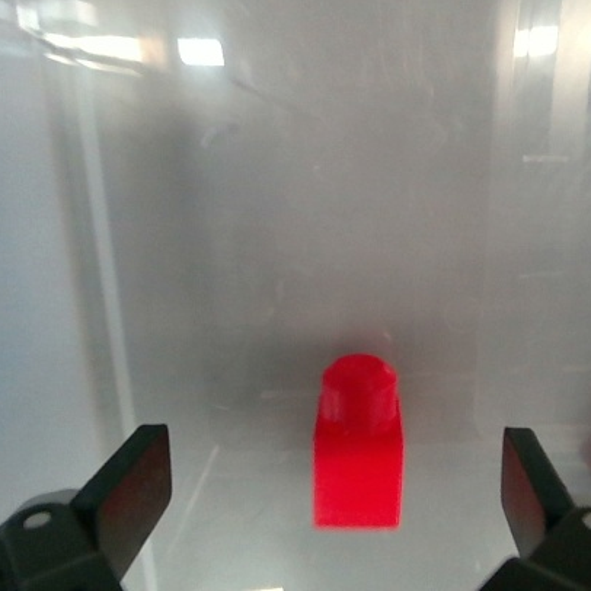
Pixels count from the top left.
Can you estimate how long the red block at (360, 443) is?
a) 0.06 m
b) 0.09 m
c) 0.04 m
a
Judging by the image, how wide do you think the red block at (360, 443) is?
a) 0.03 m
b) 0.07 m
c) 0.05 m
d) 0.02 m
a
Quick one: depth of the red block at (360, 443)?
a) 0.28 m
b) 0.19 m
b
